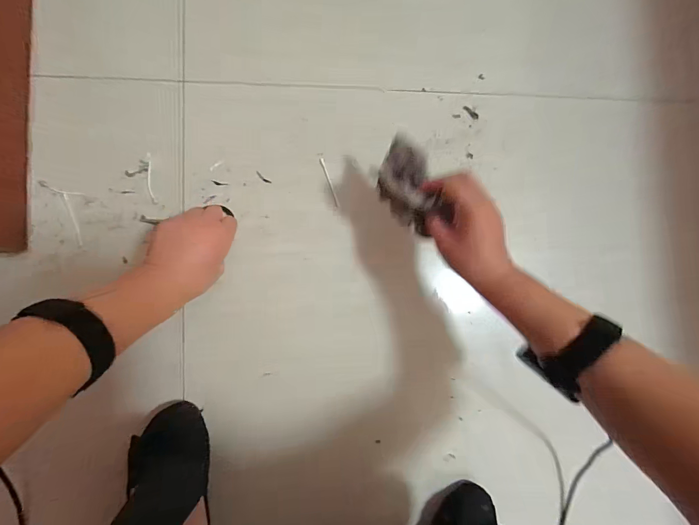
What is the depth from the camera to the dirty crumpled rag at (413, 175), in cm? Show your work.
Edge pixels: (387, 151), (430, 235)
Real size across the line of sight ≈ 10.7 cm
Size in the image = sqrt((430 - 387)^2 + (235 - 151)^2) = 94 px
Focal length ≈ 340 px
Depth = focal length * real size / size in the image = 340 * 10.7 / 94 = 38.7 cm
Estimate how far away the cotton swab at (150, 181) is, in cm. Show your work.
Edge pixels: (147, 153), (154, 204)
Real size across the line of sight ≈ 6.8 cm
Size in the image = sqrt((154 - 147)^2 + (204 - 153)^2) = 51 px
Depth = focal length * real size / size in the image = 340 * 6.8 / 51 = 45.3 cm
